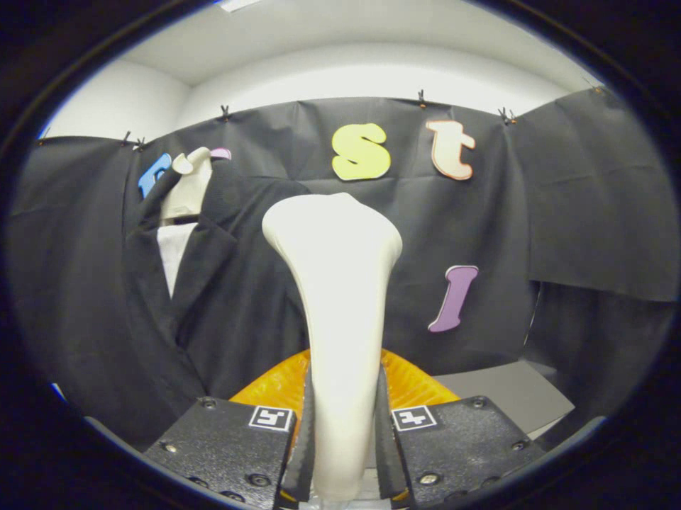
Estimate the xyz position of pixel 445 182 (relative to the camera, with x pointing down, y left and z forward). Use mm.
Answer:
(-285, -349, 693)

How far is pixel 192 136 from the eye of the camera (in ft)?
2.423

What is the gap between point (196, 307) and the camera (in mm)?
273

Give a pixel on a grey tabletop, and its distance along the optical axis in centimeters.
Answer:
(513, 397), 31.2 centimeters

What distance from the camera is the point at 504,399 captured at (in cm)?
31.7

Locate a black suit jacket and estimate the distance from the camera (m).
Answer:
(200, 304), 0.275 m

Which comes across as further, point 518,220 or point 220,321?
point 518,220

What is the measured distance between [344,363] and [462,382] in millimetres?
529

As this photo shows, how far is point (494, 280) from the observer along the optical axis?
0.719m

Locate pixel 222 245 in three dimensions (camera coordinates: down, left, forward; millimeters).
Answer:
(-16, 154, 277)

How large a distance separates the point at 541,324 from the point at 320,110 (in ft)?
4.136

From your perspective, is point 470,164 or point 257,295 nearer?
point 257,295

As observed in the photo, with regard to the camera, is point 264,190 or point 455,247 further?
point 455,247

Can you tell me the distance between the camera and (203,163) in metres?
0.307

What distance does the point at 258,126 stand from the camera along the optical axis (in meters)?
0.723

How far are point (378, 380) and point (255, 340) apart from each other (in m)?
0.231

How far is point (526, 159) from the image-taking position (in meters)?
0.585

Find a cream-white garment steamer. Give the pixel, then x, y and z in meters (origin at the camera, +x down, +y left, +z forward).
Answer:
(336, 297), at (0.025, 0.002, 0.115)

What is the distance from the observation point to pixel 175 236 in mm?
285

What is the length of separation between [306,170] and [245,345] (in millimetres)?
646
